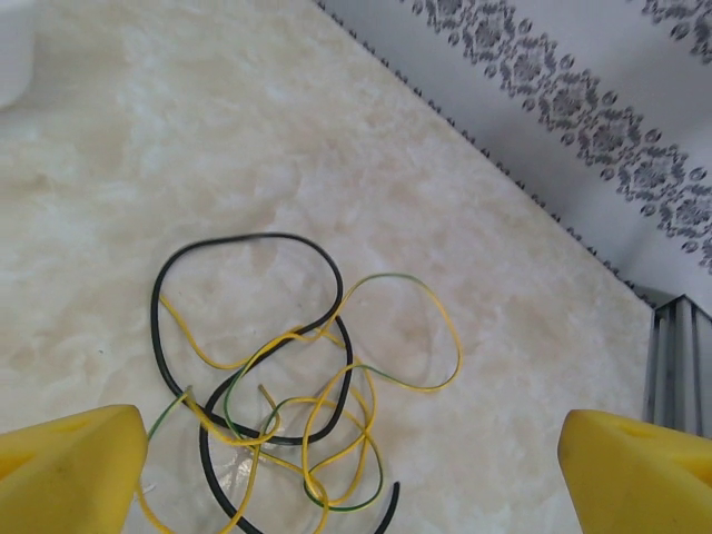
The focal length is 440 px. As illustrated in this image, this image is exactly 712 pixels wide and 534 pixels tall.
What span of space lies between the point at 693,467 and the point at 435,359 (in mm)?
194

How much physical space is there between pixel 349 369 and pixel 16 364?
14.3 centimetres

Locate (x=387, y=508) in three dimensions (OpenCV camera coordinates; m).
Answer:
(0.017, 0.104, 0.190)

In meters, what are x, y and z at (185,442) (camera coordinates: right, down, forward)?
(-0.066, 0.069, 0.175)

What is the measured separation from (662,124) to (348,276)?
0.40 m

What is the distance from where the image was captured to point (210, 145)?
282mm

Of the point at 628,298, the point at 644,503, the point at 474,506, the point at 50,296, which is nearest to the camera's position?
the point at 644,503

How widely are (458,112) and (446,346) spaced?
1.248 feet

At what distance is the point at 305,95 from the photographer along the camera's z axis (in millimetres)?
371

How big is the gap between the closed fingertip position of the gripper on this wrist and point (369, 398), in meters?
0.14

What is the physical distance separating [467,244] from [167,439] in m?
0.26

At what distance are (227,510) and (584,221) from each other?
0.51 m

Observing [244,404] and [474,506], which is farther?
[474,506]

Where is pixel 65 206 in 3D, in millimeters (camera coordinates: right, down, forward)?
(-137, -31, 209)

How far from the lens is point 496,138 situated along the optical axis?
0.54 meters

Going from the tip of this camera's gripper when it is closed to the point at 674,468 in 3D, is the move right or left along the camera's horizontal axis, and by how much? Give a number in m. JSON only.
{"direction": "right", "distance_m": 0.050}

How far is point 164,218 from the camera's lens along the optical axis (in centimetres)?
23.2

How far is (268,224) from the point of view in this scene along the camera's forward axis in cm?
26.6

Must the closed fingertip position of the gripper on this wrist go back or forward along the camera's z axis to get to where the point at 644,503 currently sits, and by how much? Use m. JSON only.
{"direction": "back", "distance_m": 0.024}

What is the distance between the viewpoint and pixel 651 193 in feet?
1.56

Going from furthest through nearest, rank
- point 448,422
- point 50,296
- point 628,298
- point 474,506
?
1. point 628,298
2. point 448,422
3. point 474,506
4. point 50,296

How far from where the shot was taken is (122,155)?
0.799ft

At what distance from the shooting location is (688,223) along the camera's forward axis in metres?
0.47

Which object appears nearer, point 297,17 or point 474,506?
point 474,506

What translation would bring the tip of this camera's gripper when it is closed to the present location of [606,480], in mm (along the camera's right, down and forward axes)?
(46, 4, -15)

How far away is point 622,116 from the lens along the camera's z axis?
0.46 m

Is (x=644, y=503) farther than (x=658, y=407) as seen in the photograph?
No
